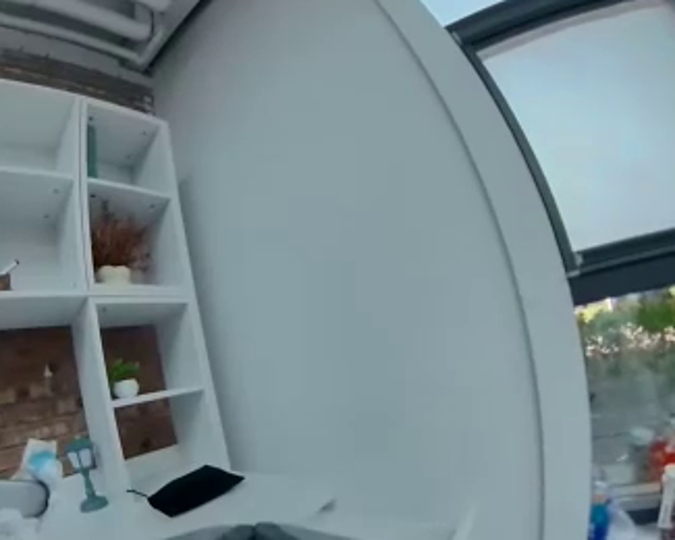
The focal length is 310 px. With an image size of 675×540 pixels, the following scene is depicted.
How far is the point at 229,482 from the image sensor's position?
536 mm

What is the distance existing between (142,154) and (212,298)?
596mm

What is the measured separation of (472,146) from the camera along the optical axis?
66.7 cm

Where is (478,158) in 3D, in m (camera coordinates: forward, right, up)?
(0.659, 0.287, 0.232)

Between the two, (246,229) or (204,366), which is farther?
(246,229)

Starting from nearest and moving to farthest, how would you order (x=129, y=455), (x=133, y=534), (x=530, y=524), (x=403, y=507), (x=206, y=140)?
(x=133, y=534), (x=530, y=524), (x=403, y=507), (x=129, y=455), (x=206, y=140)

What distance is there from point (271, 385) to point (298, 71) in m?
0.894

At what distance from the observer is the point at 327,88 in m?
0.845

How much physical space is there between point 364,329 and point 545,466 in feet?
1.517

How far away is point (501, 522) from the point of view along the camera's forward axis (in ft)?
1.650

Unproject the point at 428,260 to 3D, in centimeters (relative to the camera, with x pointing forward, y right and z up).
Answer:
(67.3, 18.7, 2.2)

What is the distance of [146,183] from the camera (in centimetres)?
95.3

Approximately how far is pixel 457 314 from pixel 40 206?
104.2cm

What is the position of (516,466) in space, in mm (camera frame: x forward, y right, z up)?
(526, 376, -354)

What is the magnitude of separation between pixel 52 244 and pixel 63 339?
0.943 ft

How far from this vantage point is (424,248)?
68.1 cm

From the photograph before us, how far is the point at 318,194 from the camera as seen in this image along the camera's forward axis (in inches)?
31.75

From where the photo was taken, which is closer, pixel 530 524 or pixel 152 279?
pixel 530 524

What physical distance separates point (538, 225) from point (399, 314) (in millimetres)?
322

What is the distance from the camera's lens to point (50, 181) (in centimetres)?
58.8

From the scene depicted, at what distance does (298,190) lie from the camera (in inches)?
32.87

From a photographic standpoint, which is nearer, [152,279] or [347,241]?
[347,241]

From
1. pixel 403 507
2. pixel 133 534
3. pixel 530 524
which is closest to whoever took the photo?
pixel 133 534
